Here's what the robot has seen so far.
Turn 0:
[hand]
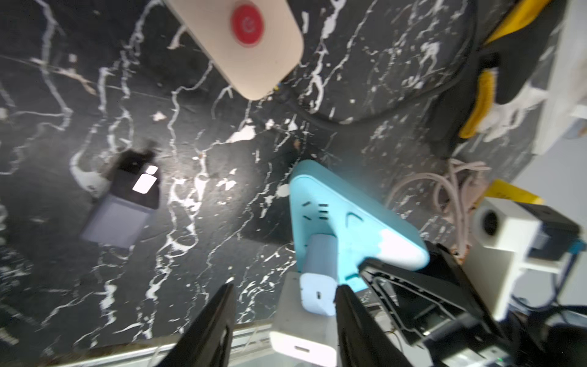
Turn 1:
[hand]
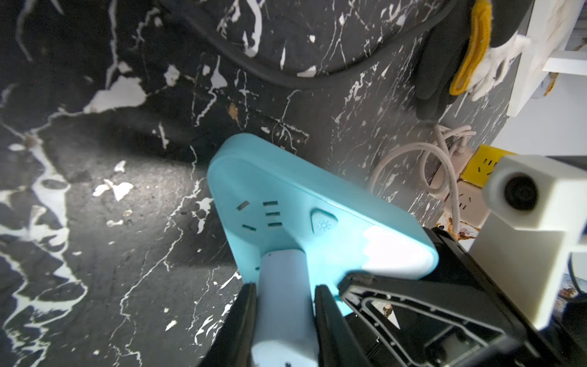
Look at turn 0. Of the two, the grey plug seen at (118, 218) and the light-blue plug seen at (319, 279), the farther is the light-blue plug.
